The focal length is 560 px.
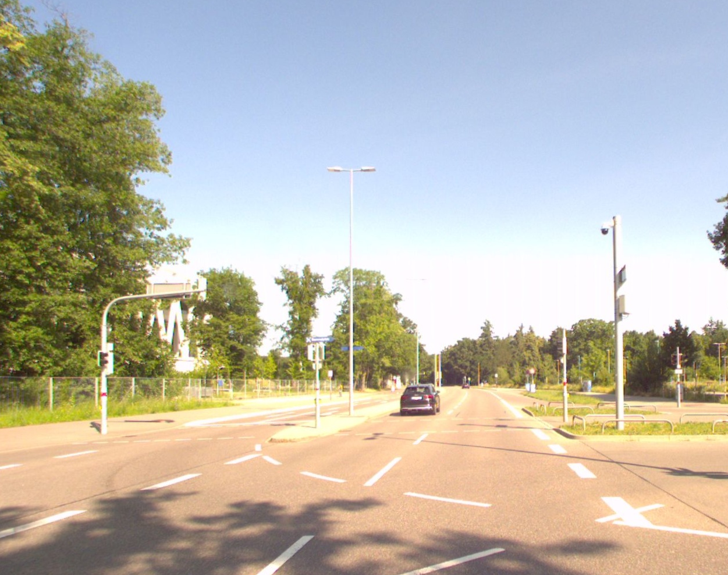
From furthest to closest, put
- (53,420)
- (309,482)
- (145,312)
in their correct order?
(145,312) → (53,420) → (309,482)

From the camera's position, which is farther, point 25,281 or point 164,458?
point 25,281

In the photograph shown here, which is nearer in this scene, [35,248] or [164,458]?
[164,458]

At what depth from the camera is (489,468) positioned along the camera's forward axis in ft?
30.8

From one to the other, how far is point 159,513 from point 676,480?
697 cm

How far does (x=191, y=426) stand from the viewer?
2759 centimetres

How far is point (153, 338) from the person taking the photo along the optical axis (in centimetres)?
4117

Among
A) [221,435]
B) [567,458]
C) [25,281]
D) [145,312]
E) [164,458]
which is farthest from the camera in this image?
[145,312]

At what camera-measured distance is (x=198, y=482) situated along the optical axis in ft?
31.5

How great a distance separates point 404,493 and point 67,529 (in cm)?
389

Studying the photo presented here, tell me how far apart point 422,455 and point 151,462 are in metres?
5.97

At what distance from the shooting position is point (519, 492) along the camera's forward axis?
7066 mm

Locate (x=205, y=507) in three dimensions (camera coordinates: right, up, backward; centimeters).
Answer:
(-194, -279, -740)

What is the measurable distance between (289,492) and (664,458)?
22.4 ft

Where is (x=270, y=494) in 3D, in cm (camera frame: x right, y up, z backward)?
(-125, -288, -799)

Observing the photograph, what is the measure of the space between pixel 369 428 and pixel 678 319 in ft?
115

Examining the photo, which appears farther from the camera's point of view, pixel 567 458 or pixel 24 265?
pixel 24 265

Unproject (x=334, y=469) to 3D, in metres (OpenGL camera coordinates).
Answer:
(-0.47, -3.26, -10.16)

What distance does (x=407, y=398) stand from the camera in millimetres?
26899

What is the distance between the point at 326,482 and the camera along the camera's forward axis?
8790 millimetres

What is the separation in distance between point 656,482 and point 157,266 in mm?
41232

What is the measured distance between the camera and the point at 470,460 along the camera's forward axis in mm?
10443

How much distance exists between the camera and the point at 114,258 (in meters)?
43.5
